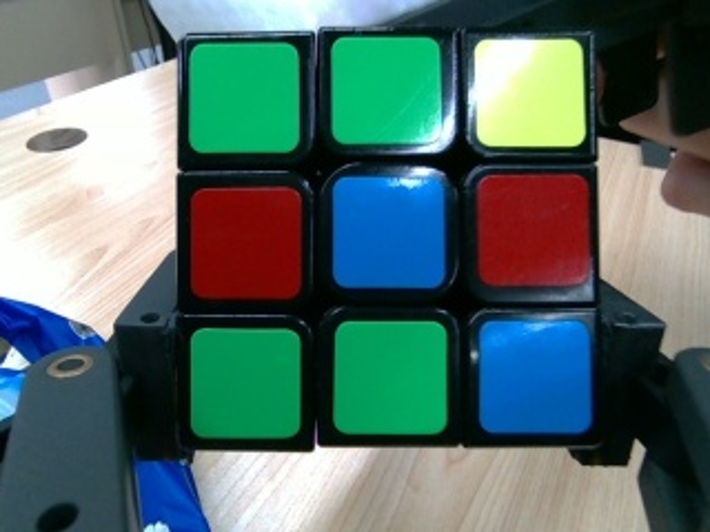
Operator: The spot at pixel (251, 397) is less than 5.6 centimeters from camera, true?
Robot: No.
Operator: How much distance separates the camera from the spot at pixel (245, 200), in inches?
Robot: 2.8
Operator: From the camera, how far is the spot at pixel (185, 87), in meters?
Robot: 0.071
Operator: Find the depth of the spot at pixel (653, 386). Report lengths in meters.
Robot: 0.076
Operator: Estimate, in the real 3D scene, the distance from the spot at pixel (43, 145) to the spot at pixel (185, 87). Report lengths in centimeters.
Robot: 39.4
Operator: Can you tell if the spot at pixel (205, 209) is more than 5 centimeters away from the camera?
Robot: Yes.
